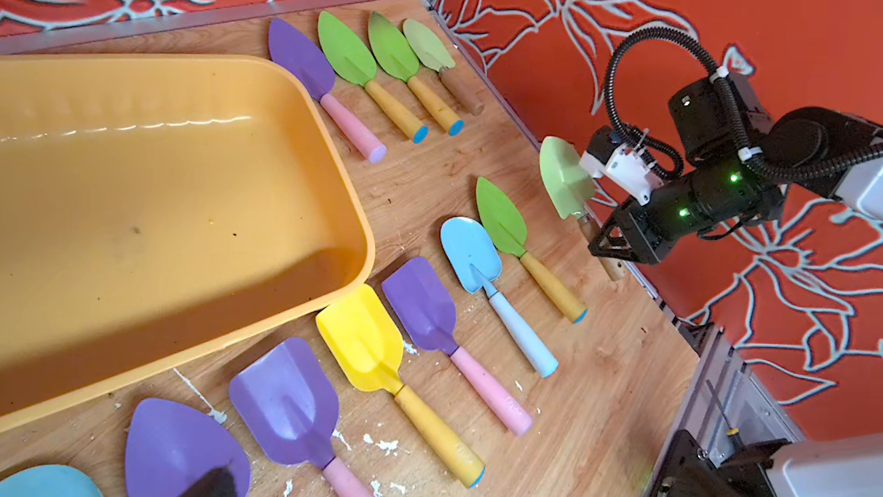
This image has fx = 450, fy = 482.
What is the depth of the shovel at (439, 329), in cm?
44.7
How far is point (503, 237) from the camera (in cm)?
58.9
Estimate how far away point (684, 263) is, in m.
0.728
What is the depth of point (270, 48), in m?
0.543
